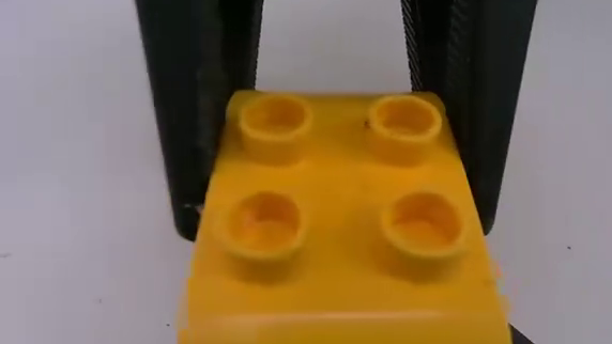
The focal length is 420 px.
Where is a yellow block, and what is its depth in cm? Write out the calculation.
Position in the image: (343, 321)
Opposite edges: (192, 270), (491, 270)
Apparent span = 491 - 192 = 299 px
True span ≈ 3.4 cm
Distance from the camera = focal length · true span / apparent span = 420 · 3.4 / 299 = 4.8 cm
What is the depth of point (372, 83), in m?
0.176
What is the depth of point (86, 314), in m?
0.110
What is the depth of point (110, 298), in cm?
11.3
